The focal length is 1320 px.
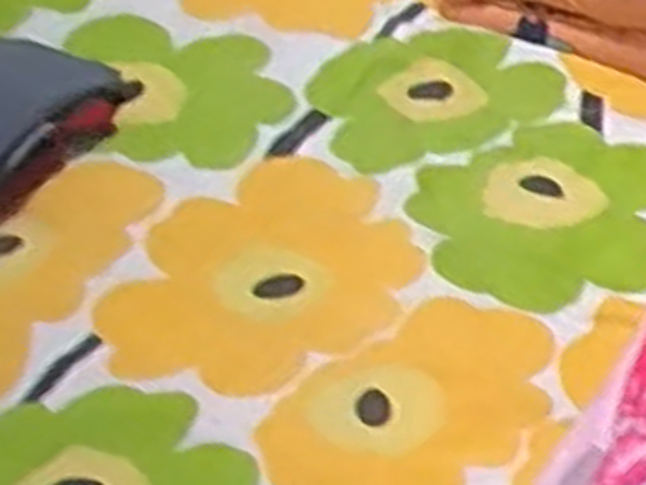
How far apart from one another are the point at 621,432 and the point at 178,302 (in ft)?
1.87

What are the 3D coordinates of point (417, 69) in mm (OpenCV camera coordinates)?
(107, -195, 1487)

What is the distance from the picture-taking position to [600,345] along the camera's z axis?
1145 mm

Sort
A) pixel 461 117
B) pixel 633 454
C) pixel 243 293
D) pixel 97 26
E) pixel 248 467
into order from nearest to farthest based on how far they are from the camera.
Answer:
1. pixel 633 454
2. pixel 248 467
3. pixel 243 293
4. pixel 461 117
5. pixel 97 26

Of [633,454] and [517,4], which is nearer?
[633,454]

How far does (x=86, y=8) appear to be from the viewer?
1659 millimetres

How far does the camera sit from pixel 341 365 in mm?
1189

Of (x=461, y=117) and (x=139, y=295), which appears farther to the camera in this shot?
(x=461, y=117)

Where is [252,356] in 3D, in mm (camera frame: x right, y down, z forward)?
(-67, 110, 1276)

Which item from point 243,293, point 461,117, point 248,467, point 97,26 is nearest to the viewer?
point 248,467

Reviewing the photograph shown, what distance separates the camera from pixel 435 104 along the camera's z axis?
1446 millimetres

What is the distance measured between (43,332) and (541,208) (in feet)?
1.64

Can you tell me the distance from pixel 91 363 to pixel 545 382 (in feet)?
1.36

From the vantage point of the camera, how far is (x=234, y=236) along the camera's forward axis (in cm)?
131.0

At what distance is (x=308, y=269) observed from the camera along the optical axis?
1293mm

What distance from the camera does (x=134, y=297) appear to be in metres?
1.28

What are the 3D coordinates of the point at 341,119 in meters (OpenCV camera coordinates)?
(0.021, -0.133, 1.435)

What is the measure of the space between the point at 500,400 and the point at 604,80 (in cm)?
45.4

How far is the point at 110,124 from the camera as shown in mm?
1498

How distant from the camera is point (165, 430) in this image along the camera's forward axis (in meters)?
1.16

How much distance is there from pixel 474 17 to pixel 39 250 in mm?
554

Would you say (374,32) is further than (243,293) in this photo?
Yes

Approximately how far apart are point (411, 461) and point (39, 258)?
0.46 metres
